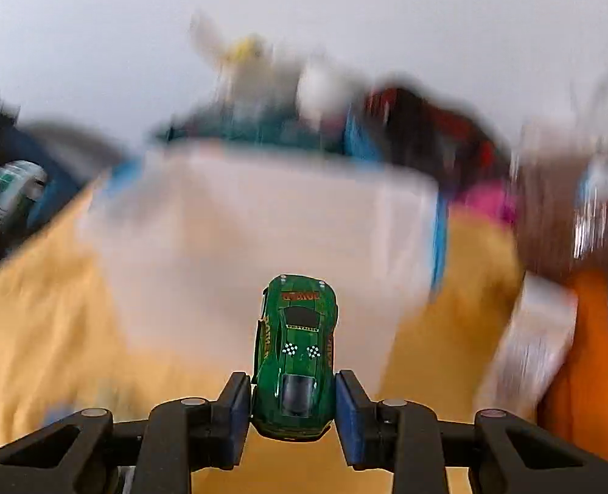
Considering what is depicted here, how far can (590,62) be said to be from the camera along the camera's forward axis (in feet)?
1.635

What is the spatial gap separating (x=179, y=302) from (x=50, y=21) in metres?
0.787

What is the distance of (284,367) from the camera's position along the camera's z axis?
122mm

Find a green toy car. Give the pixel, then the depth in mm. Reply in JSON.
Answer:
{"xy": [297, 355], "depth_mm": 124}

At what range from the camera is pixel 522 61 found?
1.788 feet

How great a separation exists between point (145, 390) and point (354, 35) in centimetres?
54.5

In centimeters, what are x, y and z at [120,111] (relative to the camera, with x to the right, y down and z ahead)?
(-36.4, -27.6, 83.3)

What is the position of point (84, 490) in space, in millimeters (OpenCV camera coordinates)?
(-36, 39, 60)

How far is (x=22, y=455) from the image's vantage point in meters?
0.065

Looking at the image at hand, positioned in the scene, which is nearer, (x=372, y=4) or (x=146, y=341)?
(x=146, y=341)

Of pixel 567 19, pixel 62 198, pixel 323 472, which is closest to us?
pixel 323 472

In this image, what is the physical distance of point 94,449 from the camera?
0.069m

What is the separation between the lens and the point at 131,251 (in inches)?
11.84

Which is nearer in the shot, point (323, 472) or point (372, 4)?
point (323, 472)

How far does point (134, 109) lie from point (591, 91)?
792 mm

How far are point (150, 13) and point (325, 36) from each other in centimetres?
32.1

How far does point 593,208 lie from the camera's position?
345 millimetres

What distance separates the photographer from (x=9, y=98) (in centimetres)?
87.8

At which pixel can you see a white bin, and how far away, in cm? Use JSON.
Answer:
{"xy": [272, 228], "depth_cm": 43.4}
